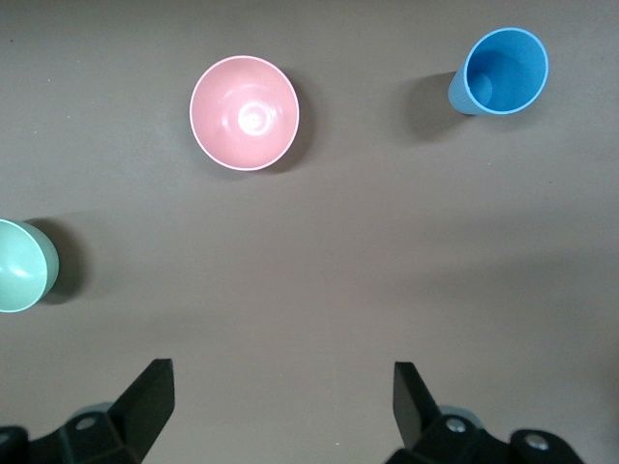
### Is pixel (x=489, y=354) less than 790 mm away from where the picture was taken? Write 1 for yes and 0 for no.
1

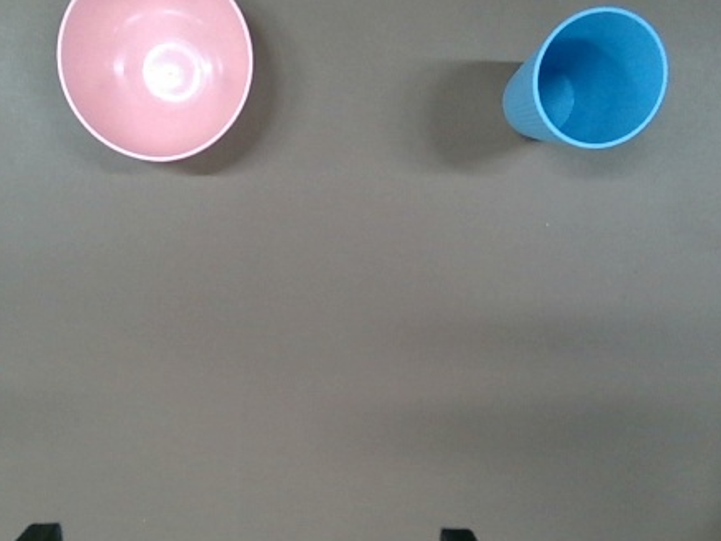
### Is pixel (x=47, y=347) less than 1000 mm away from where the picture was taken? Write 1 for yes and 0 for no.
1

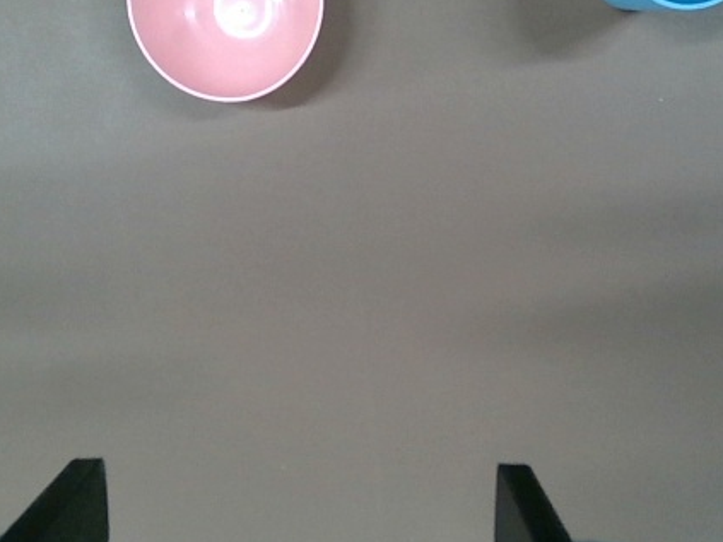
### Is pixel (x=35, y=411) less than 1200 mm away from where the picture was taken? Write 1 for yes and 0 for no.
1

